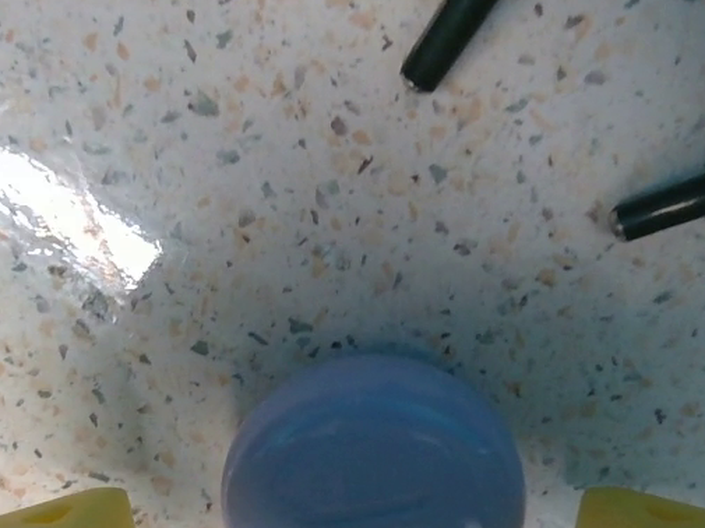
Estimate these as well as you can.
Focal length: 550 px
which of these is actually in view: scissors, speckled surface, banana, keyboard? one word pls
Surface
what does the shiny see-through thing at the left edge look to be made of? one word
Plastic
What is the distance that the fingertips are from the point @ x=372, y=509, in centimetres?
From the end effector fingertips to the point @ x=372, y=509 it is 1.1 centimetres.
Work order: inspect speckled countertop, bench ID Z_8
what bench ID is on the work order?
The bench ID is Z_8.
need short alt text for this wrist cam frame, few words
Rounded blue object on speckled surface
